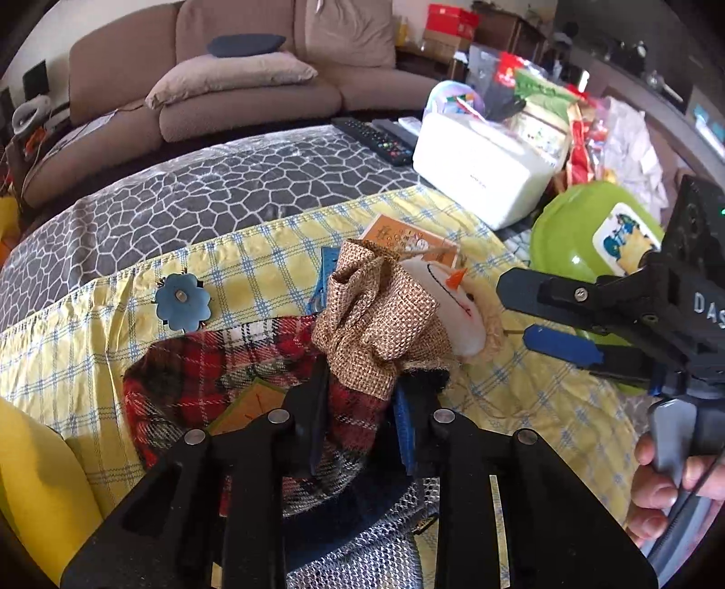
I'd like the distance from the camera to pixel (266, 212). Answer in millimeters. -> About 284 millimeters.
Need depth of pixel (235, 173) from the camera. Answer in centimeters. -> About 32.9 centimeters.
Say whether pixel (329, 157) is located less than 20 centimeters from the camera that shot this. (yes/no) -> No.
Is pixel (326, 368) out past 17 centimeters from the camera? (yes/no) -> No.
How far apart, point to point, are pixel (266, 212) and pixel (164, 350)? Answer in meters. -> About 0.205 meters.
